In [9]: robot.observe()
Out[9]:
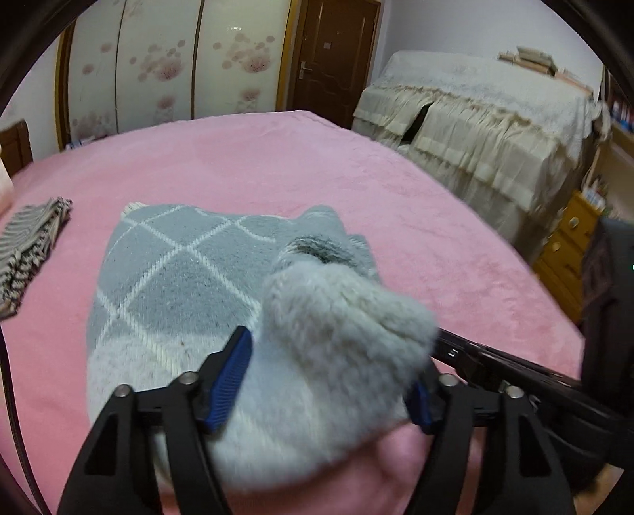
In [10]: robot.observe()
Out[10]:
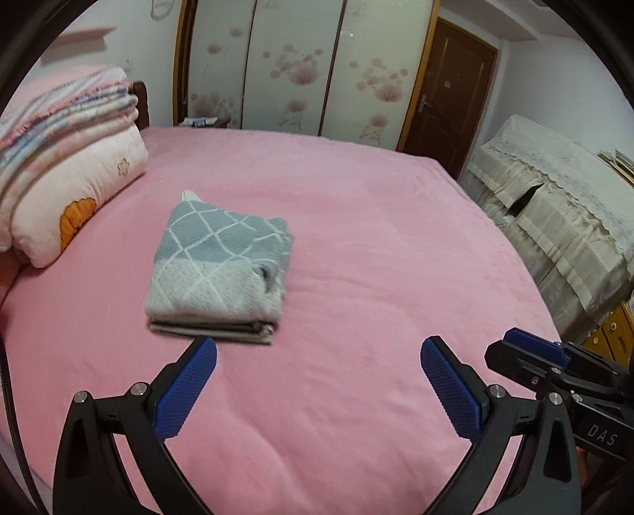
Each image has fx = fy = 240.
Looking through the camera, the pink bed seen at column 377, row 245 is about 64.3 cm away.
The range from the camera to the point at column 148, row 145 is 105.0 cm.
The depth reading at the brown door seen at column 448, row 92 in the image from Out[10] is 191.7 cm.
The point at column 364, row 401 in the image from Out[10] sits 34.8 cm from the camera.
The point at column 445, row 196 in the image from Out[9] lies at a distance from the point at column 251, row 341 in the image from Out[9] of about 55.3 cm.
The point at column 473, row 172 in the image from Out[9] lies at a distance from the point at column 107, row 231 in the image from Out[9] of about 117.3 cm.
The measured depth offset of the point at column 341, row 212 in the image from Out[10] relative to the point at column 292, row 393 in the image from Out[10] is 40.1 cm.
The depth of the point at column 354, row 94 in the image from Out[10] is 164.7 cm.
